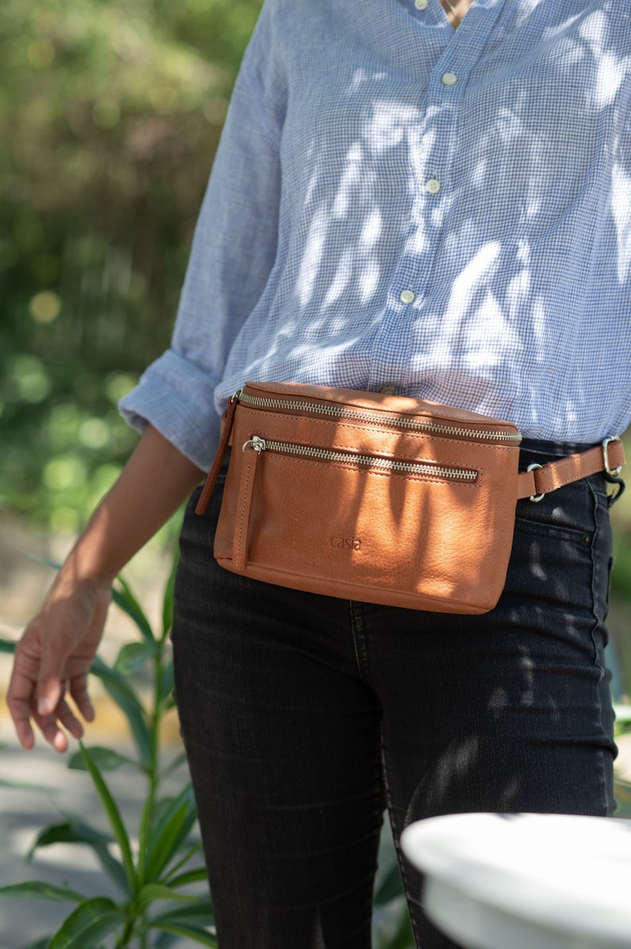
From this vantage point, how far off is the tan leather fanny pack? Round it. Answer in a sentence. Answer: That's 1.2 m.
